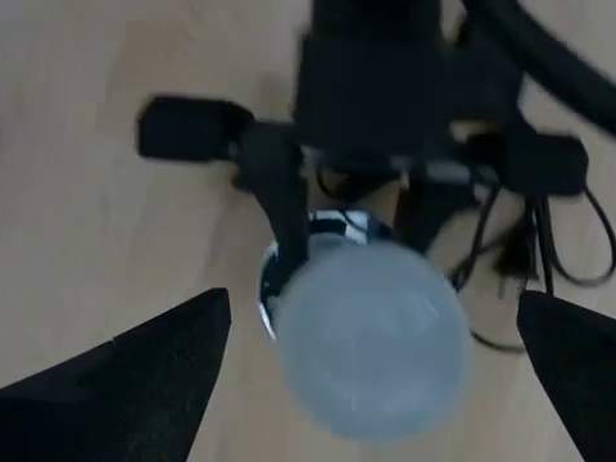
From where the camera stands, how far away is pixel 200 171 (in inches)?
10.33

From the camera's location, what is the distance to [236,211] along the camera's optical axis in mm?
263

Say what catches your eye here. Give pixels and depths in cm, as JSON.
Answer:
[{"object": "bulb", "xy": [368, 347], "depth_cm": 12.3}]

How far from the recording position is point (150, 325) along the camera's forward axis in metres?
0.085

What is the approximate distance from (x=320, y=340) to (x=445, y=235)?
167 millimetres

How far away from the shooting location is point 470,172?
0.617 ft

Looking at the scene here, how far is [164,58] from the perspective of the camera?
0.262 metres

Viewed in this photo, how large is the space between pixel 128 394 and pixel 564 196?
7.32 inches

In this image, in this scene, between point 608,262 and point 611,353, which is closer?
point 611,353

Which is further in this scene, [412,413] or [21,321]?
[21,321]

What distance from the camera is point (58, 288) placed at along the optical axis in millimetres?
261

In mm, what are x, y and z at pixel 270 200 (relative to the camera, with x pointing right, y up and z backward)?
(-17, 14, -191)

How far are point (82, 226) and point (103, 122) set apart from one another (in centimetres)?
6.4

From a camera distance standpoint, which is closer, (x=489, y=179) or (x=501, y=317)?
(x=489, y=179)

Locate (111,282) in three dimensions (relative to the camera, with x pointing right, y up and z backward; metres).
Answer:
(-0.120, -0.032, -0.262)

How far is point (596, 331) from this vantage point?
0.076 metres

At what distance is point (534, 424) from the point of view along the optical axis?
0.277m

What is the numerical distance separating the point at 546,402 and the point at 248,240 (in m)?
0.232
